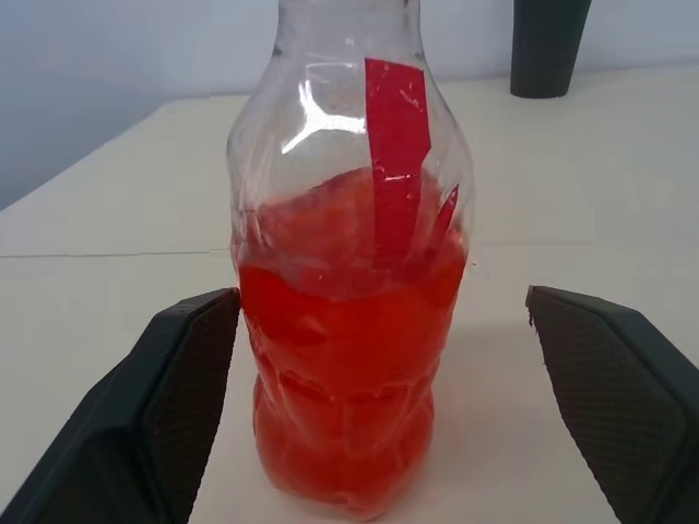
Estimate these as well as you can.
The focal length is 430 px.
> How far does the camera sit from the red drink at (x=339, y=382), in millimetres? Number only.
100
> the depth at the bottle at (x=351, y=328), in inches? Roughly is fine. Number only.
4
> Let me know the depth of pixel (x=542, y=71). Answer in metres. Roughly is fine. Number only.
0.46
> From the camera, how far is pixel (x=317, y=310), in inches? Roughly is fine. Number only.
3
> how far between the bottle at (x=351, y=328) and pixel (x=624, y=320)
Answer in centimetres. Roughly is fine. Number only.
5
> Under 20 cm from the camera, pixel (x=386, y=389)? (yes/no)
yes
